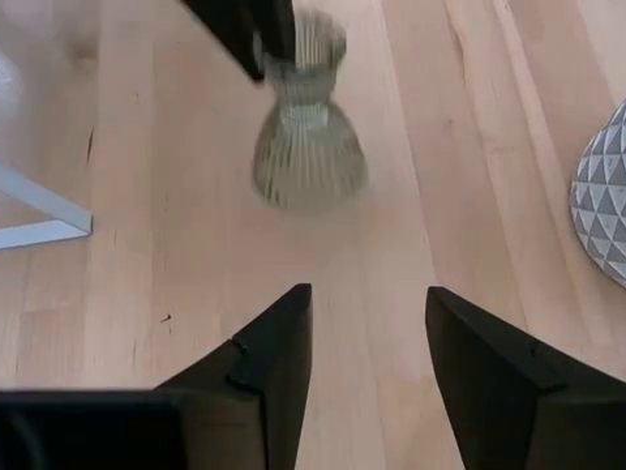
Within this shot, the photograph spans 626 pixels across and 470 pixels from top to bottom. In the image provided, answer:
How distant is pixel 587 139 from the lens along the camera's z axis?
269mm

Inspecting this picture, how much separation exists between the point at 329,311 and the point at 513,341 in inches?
7.68

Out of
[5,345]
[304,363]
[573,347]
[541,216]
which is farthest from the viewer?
[5,345]

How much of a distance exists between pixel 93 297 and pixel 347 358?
6.97 inches

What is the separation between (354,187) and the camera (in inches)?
11.21

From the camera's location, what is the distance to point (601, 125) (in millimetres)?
270

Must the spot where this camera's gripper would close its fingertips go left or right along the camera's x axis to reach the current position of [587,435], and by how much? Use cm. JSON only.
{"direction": "right", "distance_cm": 1.6}

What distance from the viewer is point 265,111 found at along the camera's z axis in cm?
31.4

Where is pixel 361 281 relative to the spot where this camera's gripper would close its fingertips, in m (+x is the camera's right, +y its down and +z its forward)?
(0.015, 0.011, 0.158)

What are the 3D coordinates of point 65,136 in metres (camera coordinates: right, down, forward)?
(-0.191, -0.076, 0.337)

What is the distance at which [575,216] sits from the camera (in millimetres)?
248

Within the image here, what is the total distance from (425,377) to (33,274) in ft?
0.903

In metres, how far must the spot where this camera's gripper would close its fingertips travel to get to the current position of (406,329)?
0.156

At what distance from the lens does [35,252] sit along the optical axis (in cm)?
31.1

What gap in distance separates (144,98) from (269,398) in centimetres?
32.8

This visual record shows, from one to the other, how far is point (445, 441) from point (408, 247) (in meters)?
0.114

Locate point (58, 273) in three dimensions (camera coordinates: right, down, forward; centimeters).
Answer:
(-17.7, 2.7, 30.3)

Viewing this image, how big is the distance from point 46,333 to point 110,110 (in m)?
0.171

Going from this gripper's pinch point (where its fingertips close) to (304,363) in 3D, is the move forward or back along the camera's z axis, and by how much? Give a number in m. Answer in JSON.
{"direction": "back", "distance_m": 0.019}

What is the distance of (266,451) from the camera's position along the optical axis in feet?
0.205

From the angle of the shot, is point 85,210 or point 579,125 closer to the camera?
point 579,125

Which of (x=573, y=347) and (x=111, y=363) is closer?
(x=573, y=347)

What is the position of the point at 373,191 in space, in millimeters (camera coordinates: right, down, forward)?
(41, -29, 283)

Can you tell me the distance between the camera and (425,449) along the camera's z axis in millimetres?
233

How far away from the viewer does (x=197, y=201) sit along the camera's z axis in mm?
302

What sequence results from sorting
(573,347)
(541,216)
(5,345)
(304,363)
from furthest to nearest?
(5,345), (541,216), (573,347), (304,363)
